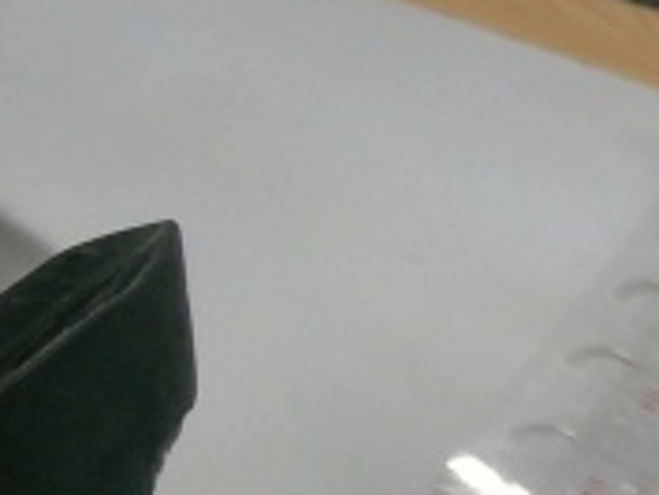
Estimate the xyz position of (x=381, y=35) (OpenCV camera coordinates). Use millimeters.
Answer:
(28, -112, 425)

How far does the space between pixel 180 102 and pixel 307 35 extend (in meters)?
0.077

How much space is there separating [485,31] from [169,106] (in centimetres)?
16.1

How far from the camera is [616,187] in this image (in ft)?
1.022

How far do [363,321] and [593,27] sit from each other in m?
0.249

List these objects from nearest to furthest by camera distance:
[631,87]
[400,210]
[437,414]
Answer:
[437,414] → [400,210] → [631,87]

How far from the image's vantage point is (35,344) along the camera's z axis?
6.9cm

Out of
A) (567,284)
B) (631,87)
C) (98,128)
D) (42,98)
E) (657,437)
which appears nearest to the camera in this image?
(657,437)

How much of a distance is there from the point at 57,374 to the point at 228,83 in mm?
359

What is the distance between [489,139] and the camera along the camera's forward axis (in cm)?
34.8

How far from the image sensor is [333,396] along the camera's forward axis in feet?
0.887

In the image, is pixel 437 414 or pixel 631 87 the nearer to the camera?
pixel 437 414

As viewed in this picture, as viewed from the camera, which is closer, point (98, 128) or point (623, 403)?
point (623, 403)

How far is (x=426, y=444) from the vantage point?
9.84 inches

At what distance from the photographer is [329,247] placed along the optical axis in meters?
0.319

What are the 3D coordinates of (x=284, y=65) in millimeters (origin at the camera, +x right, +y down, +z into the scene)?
(-21, -93, 420)

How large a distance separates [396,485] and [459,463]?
82 mm

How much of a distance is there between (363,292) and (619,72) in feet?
0.658

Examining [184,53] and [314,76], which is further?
[184,53]

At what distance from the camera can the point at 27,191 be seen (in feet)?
1.245

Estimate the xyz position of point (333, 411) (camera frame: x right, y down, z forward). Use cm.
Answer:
(0.3, 5.2, 26.6)

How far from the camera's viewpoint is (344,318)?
0.959 ft

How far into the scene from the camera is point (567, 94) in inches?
14.21
